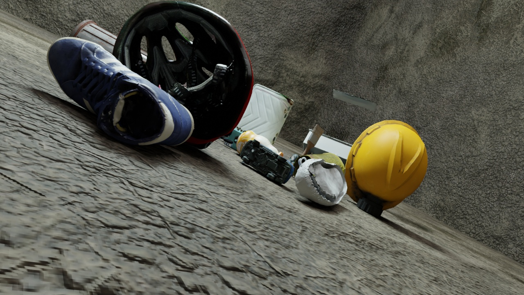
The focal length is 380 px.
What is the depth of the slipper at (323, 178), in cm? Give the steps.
Edges: (294, 181), (345, 181)
Physical size across the view ≈ 10.3 cm
Size in pixels = 345 − 294 = 51 px
Depth = focal length × physical size / size in pixels = 380 × 10.3 / 51 = 76.7 cm
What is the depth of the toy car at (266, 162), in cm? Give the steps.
Edges: (242, 147), (290, 177)
Physical size across the view ≈ 11.2 cm
Size in pixels = √((290 − 242)² + (177 − 147)²) = 57 px
Depth = focal length × physical size / size in pixels = 380 × 11.2 / 57 = 74.7 cm
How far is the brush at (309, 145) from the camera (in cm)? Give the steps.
Edges: (321, 127), (293, 165)
Physical size across the view ≈ 11.9 cm
Size in pixels = √((321 − 293)² + (165 − 127)²) = 47 px
Depth = focal length × physical size / size in pixels = 380 × 11.9 / 47 = 96.2 cm
